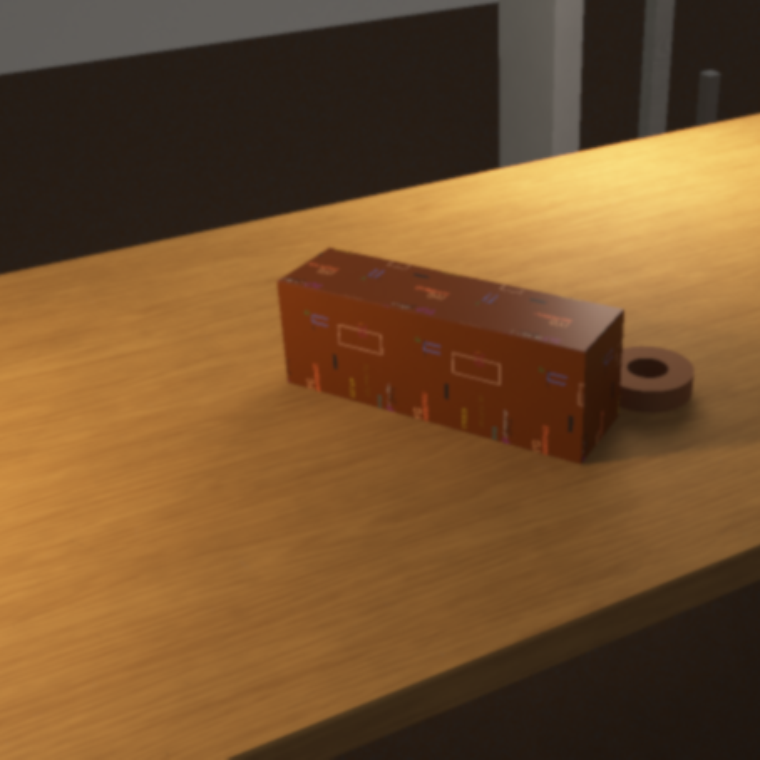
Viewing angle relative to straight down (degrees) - 60°
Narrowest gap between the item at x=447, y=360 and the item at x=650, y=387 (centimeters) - 1.3 centimeters
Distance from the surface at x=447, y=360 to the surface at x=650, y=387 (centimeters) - 15.8 centimeters
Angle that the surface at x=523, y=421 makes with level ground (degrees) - 90°
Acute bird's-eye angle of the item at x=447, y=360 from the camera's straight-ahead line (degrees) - 56°
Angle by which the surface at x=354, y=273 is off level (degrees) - 0°
